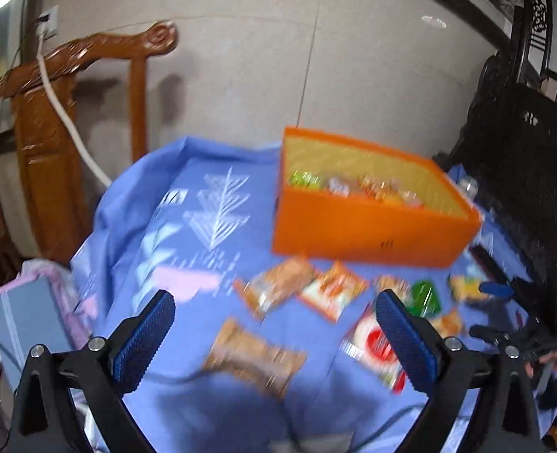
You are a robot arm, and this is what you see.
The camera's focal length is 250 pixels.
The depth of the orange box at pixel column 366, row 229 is 306mm.
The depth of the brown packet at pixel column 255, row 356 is 210mm.
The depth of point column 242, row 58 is 420mm.
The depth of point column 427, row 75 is 456mm.
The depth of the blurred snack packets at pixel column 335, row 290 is 298mm.
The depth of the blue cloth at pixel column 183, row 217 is 377mm.
